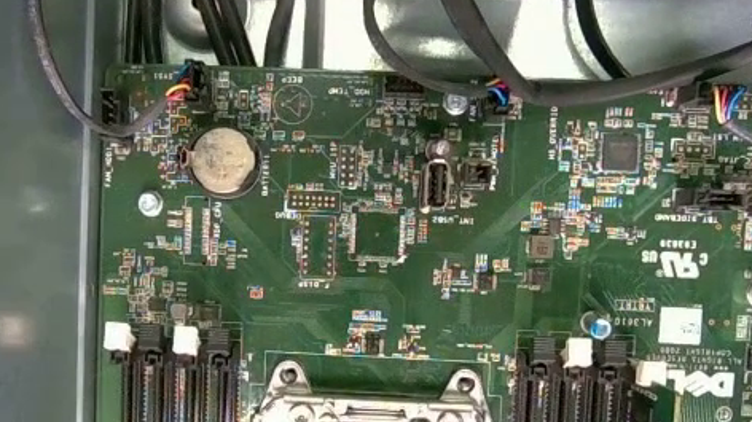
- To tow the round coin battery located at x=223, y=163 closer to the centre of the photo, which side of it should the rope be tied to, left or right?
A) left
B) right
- B) right
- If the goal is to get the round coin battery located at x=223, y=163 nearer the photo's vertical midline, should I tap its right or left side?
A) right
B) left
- B) left
